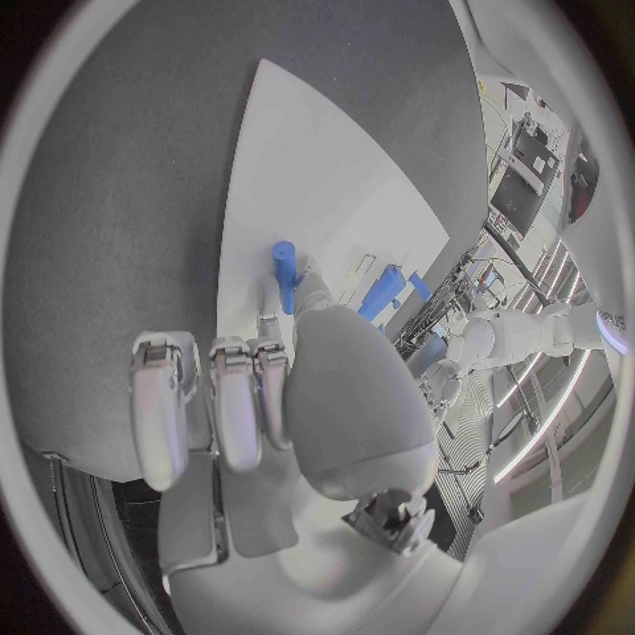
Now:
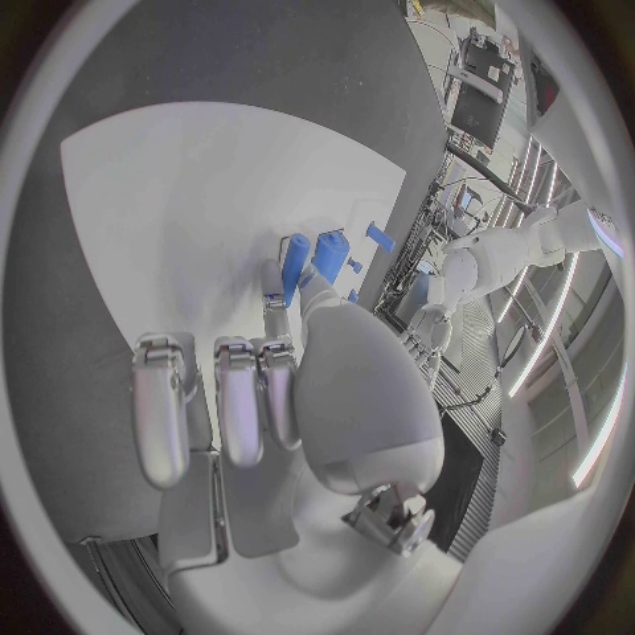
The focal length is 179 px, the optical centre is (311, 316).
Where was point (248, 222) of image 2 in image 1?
[347, 229]
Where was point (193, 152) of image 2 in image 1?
[341, 156]
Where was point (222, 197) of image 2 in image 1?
[343, 200]
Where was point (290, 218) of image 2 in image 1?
[371, 241]
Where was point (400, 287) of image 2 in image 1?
[413, 341]
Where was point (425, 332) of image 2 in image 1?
[437, 384]
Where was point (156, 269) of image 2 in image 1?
[277, 224]
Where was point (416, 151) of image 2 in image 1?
[461, 221]
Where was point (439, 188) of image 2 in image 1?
[470, 260]
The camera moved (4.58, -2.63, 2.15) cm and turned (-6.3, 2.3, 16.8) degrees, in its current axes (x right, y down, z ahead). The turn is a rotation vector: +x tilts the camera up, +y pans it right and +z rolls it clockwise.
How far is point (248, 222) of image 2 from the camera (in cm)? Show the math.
Match in image 1: (347, 229)
Lens distortion: too large to triangulate
Depth: about 10.7 cm
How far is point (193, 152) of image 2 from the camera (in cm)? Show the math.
Match in image 1: (341, 156)
Lens distortion: too large to triangulate
Depth: about 6.0 cm
